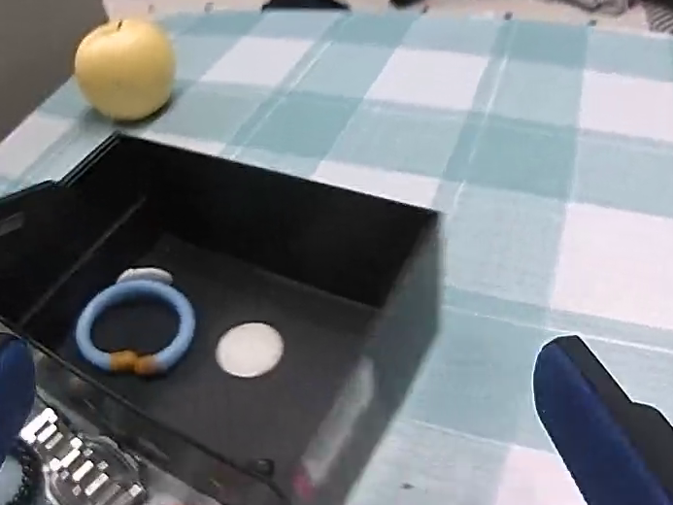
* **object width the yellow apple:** 7 cm.
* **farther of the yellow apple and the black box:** The yellow apple.
